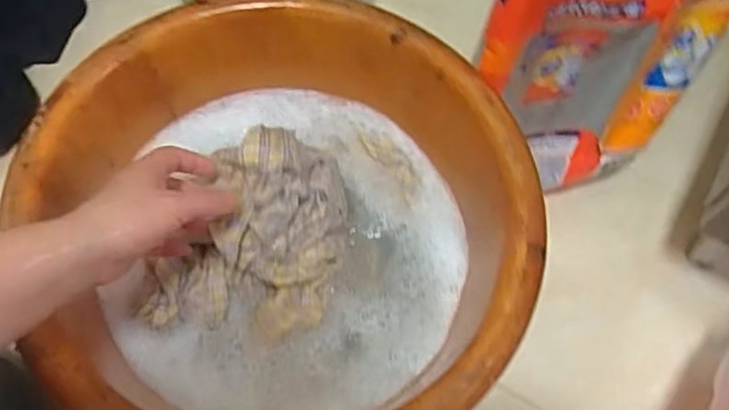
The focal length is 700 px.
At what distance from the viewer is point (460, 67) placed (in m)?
0.574

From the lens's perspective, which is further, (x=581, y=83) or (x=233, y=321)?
(x=581, y=83)

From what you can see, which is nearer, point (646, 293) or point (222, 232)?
point (222, 232)

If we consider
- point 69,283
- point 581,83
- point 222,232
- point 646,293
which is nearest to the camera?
point 69,283

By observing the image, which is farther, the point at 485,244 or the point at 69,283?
the point at 485,244

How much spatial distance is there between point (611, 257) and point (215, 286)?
439 millimetres

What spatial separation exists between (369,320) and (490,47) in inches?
9.70

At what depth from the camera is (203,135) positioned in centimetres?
65.1

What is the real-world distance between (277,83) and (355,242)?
16.7 cm

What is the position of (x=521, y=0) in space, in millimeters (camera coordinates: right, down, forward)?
(119, -155, 535)

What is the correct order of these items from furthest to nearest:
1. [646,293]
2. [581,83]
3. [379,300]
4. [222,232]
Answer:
[646,293] > [581,83] > [379,300] > [222,232]

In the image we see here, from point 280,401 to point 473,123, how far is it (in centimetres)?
27.0

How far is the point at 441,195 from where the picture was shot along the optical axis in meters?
0.634

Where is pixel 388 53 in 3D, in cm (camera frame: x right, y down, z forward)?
(2.0, -12.8, 59.6)

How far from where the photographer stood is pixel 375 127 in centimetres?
65.5

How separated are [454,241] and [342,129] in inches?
5.85

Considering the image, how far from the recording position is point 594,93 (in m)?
0.682

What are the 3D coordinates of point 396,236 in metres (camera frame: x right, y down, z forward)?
(0.028, 0.028, 0.627)

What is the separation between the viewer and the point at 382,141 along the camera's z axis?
2.142 ft

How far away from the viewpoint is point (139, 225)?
428 millimetres

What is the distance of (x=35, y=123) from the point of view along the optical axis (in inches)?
20.76

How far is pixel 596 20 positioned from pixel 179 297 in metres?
0.419

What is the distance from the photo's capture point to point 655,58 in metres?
0.683
